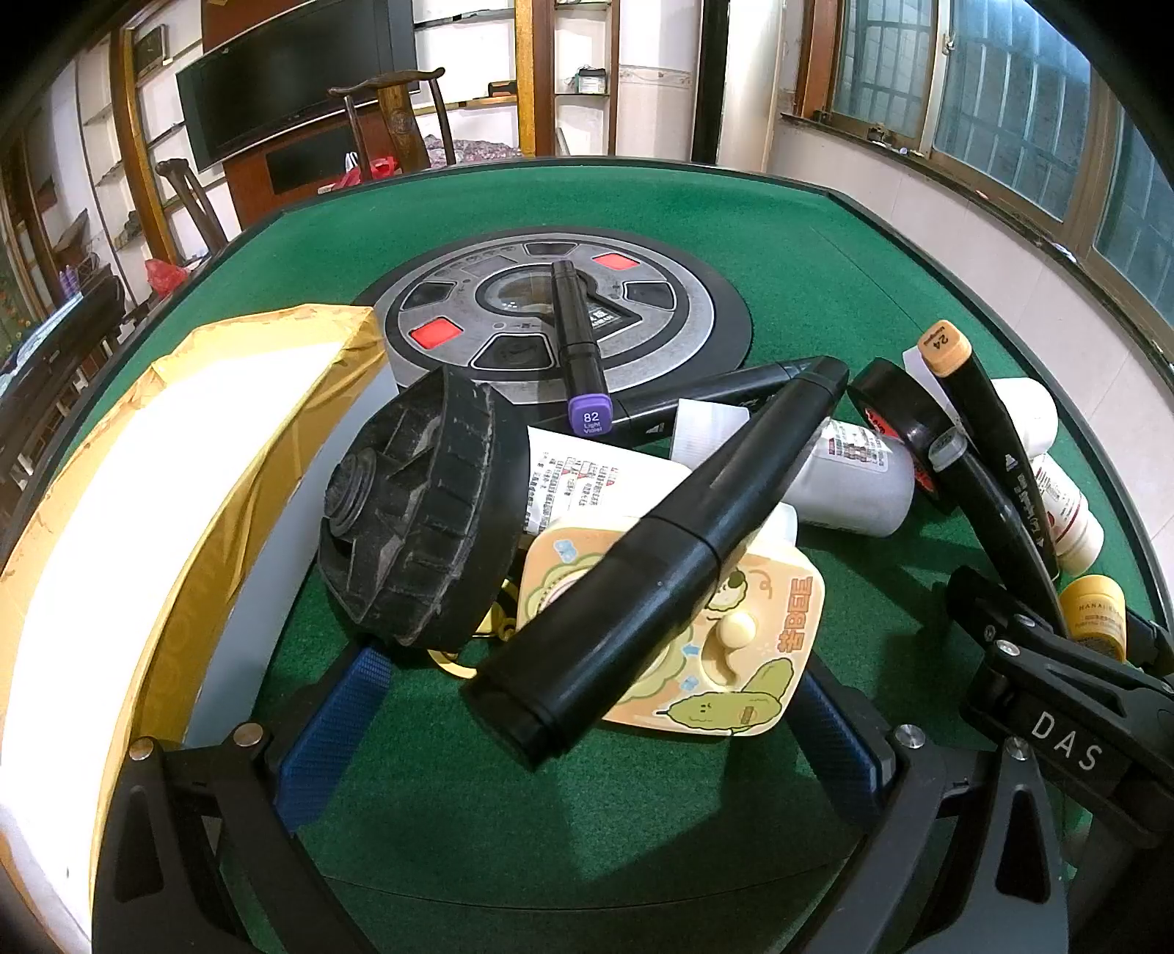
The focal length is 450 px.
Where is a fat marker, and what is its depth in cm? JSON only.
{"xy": [661, 557], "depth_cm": 7.1}
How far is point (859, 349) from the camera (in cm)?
20.2
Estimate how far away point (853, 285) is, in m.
0.257
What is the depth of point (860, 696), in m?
0.076
